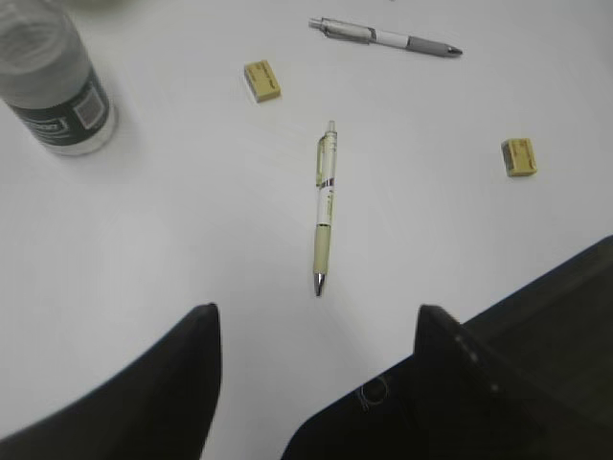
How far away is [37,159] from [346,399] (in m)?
0.29

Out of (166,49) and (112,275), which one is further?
(166,49)

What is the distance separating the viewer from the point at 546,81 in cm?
44.7

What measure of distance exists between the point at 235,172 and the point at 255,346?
0.13 m

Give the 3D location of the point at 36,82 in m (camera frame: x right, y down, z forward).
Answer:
(-0.155, -0.075, 0.273)

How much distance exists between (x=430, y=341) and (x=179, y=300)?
26.6 cm

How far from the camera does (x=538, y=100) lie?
44.0 cm

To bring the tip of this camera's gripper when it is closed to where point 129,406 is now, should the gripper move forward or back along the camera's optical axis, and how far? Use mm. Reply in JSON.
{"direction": "back", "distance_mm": 45}

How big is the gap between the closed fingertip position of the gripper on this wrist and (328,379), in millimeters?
236

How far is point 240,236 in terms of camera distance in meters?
0.36

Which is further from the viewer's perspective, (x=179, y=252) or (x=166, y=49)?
(x=166, y=49)

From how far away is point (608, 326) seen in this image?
3.925 ft

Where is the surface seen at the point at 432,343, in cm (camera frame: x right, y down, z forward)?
(2.8, 2.9, 10.4)

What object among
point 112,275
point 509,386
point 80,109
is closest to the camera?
point 509,386

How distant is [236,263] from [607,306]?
47.15 inches

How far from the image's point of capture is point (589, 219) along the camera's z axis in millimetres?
410

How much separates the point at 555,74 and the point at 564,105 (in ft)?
0.11

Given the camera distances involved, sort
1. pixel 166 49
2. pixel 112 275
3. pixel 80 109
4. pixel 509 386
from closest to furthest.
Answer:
1. pixel 509 386
2. pixel 80 109
3. pixel 112 275
4. pixel 166 49

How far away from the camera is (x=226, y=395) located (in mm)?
327

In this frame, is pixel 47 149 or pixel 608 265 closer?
pixel 47 149

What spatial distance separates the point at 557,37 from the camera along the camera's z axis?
1.526ft

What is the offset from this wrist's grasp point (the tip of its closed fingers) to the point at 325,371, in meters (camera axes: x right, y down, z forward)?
(0.011, 0.079, 0.221)

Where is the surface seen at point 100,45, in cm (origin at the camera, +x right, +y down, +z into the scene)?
(-17.0, -13.8, 39.2)

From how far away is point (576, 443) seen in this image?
0.06 metres

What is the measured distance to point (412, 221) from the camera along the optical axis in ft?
1.26

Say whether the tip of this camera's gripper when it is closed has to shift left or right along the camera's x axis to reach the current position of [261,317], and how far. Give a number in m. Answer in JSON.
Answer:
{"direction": "left", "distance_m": 0.036}

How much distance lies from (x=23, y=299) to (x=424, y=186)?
0.31 metres
